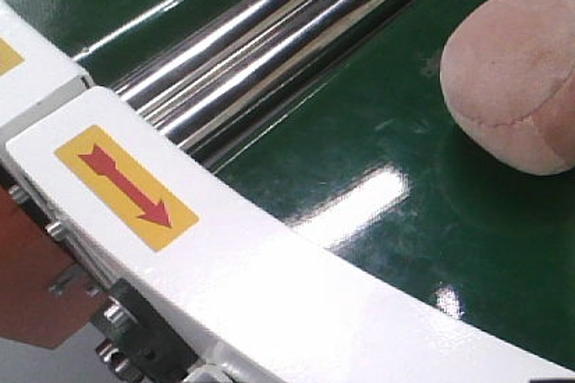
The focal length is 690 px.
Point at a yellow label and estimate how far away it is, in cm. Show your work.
Pixel: (151, 210)
Edge pixels: (108, 205), (144, 168)
Span in the image = √((144 − 108)² + (205 − 168)²) = 52 px
Physical span ≈ 2.4 cm
Depth = focal length × physical span ÷ span in the image = 690 × 2.4 ÷ 52 = 31.8 cm
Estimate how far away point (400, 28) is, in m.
0.435
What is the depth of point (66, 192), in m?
0.330
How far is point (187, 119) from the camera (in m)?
0.410
